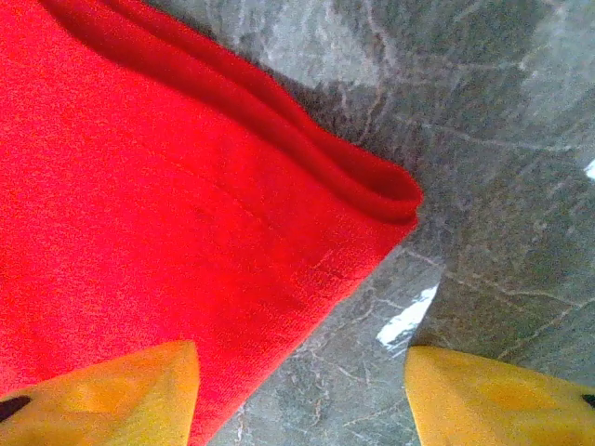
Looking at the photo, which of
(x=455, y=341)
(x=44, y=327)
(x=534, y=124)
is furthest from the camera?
(x=44, y=327)

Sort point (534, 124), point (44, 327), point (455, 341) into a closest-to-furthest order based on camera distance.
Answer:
point (534, 124)
point (455, 341)
point (44, 327)

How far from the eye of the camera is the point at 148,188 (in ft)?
0.255

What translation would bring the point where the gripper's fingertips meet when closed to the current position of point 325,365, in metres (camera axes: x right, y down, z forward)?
(0.006, 0.006, 0.008)

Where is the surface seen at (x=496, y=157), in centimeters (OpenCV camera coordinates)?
(3.3, -1.0, 6.0)

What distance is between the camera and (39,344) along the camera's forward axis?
0.381 feet

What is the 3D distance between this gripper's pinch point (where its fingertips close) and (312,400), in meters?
0.029

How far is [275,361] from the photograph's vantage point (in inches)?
3.76

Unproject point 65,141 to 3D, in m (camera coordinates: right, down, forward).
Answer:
(-0.051, -0.017, 0.078)

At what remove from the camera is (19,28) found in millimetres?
68

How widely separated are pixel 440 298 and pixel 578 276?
25 millimetres

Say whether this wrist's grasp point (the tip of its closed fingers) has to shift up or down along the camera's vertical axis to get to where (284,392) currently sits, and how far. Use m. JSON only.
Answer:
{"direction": "down", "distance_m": 0.020}

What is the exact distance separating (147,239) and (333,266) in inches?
1.75

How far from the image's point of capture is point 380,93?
0.060m

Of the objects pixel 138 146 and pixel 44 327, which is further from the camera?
pixel 44 327

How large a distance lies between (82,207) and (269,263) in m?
0.047

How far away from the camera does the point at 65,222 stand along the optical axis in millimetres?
90

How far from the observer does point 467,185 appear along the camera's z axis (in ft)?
0.210

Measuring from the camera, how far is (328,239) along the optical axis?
0.233ft

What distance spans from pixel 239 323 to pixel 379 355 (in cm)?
3.7

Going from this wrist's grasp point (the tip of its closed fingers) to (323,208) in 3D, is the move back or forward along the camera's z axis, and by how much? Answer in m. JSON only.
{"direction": "back", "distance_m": 0.024}

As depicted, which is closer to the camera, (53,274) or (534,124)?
(534,124)

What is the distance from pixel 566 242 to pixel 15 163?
0.117 meters

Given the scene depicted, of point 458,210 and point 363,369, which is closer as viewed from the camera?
point 458,210

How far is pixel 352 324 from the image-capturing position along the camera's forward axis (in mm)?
90

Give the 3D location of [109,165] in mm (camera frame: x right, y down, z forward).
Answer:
(-41, -12, 78)

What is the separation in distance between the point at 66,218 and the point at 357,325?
0.077 metres
